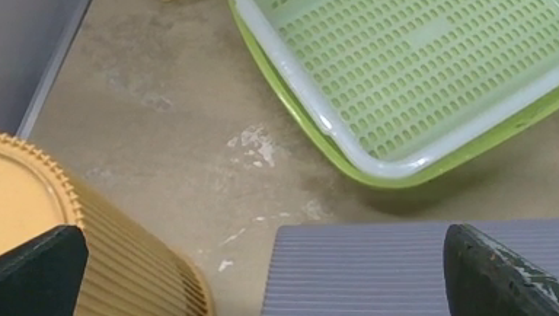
<question>Which of these two is further from the camera: pixel (45,159), pixel (459,5)?</question>
<answer>pixel (459,5)</answer>
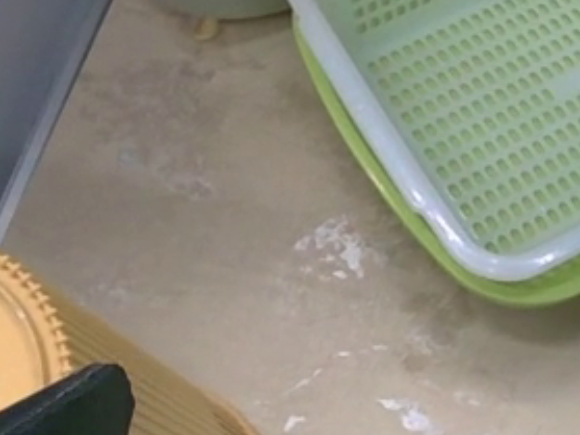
<question>Which of these two is further from the camera: pixel (283,130), pixel (80,334)?</question>
<answer>pixel (283,130)</answer>
